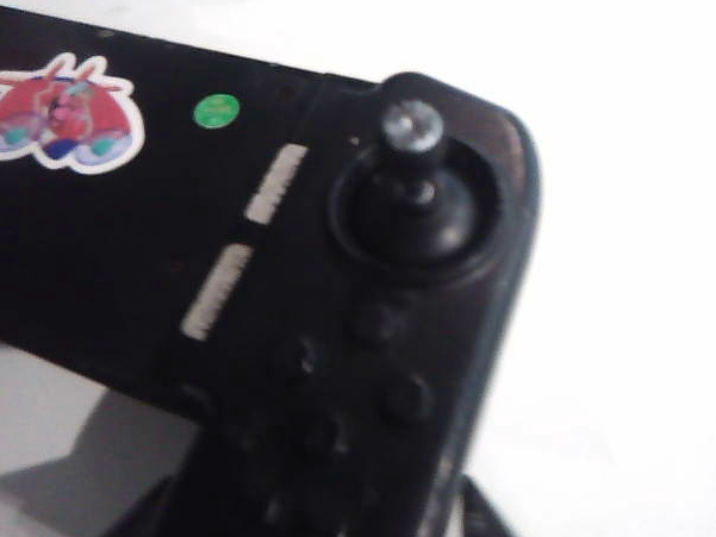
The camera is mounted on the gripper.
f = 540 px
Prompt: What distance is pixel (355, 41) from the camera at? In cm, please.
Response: 15.3 cm

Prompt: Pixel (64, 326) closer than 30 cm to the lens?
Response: yes

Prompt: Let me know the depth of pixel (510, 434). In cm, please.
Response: 11.0 cm

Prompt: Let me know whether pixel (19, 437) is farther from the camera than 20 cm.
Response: no

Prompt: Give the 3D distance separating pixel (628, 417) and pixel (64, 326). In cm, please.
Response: 11.1 cm

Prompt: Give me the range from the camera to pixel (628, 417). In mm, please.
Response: 107 mm

